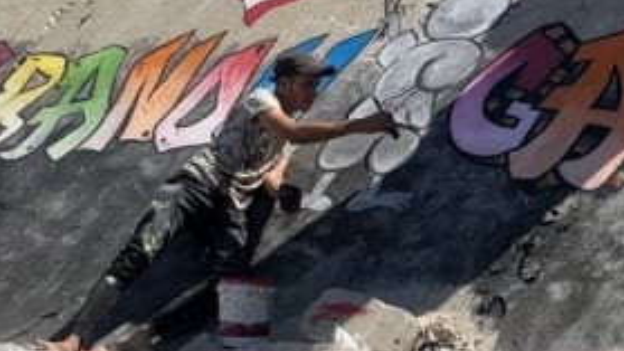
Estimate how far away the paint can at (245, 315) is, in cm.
618.8
